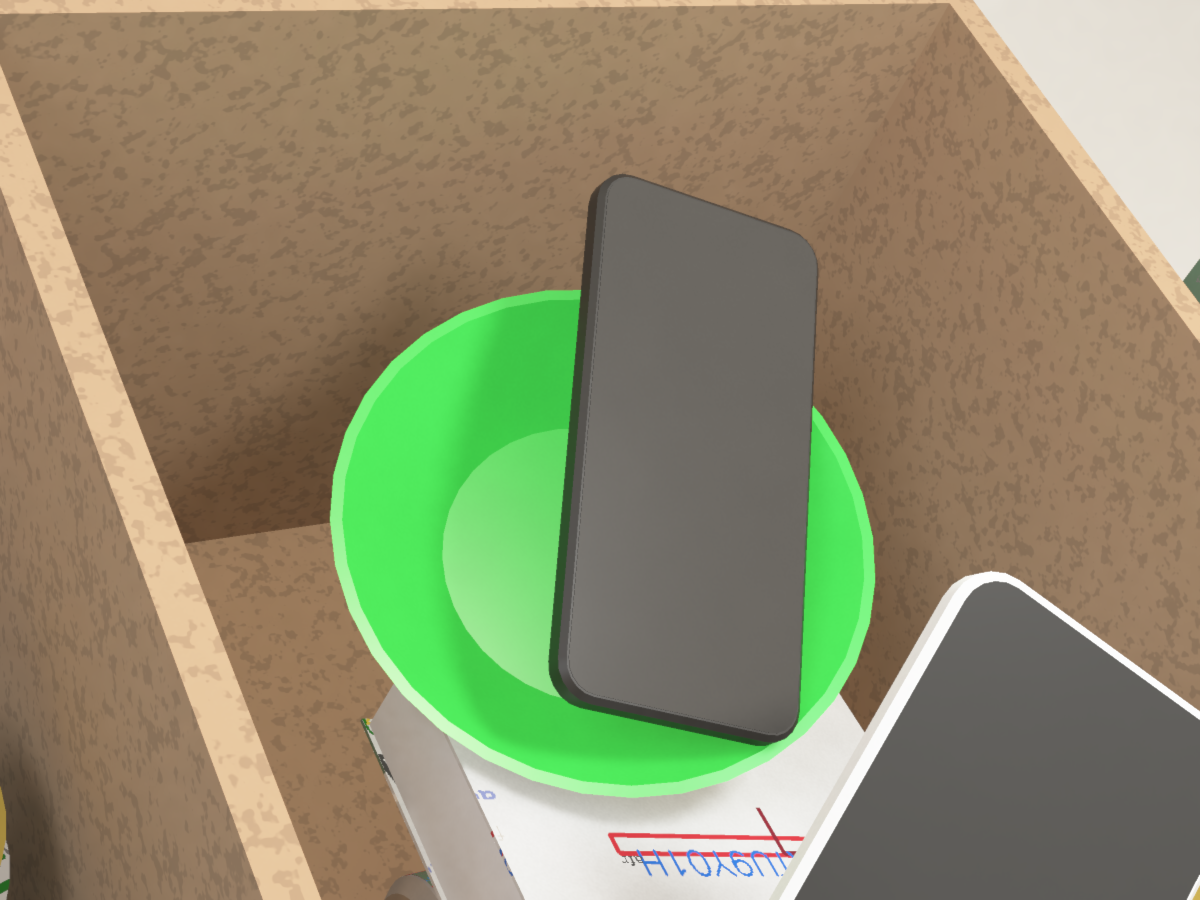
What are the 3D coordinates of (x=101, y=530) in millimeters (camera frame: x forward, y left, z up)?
(410, 96, -16)

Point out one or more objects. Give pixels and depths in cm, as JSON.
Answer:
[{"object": "phone", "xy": [687, 468], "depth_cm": 52.9}]

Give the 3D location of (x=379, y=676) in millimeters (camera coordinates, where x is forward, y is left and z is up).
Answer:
(665, 69, -71)

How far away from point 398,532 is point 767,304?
0.372ft

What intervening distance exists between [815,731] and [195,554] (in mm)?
207

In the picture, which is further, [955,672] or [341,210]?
[341,210]

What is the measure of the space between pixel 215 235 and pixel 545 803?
17.6 cm

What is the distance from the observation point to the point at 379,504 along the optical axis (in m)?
0.541

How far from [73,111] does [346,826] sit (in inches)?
9.08

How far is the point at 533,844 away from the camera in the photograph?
1.642 ft

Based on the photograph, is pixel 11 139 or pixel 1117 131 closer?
pixel 11 139

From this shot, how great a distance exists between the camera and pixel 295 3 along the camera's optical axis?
1.690 ft

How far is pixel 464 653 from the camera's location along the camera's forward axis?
537 mm

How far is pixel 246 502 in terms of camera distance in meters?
0.669

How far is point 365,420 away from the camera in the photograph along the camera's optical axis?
54.2 centimetres

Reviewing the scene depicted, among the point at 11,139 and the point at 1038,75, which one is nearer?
the point at 11,139

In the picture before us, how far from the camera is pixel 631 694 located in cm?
50.2

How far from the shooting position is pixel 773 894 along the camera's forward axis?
1.365ft
